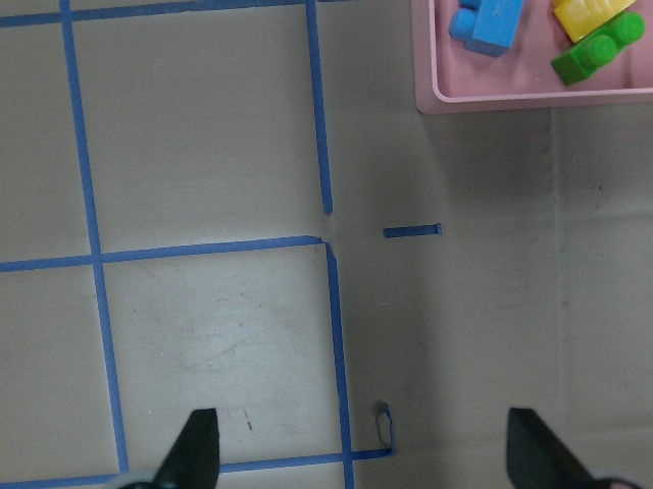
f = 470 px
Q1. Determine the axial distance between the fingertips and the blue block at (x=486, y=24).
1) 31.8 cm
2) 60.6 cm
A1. 1

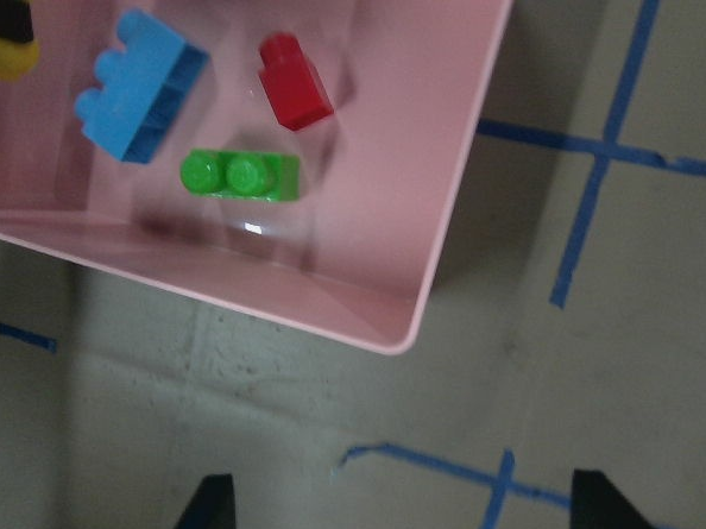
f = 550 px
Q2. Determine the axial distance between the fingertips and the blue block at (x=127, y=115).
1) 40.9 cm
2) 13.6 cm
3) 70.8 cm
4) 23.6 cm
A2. 4

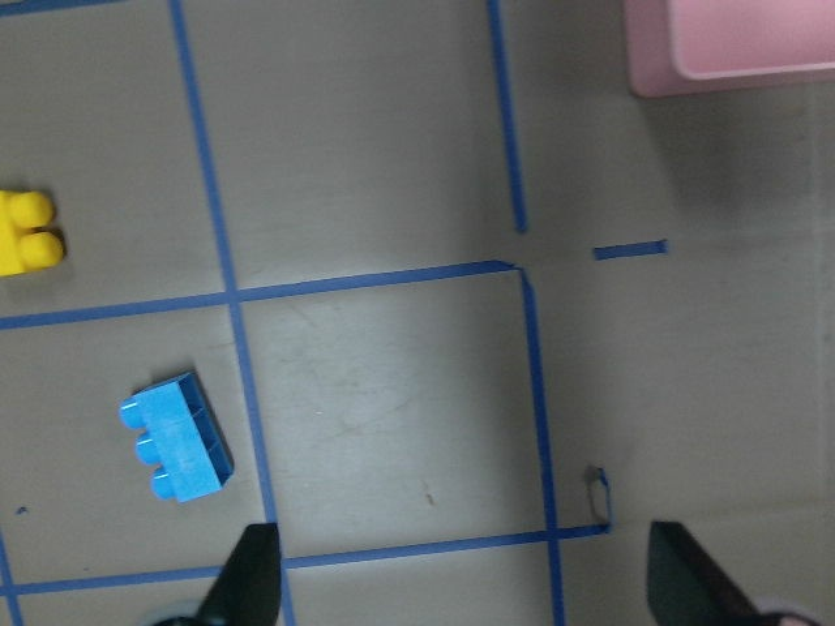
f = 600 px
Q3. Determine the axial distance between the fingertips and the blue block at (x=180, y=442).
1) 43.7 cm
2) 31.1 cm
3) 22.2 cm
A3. 2

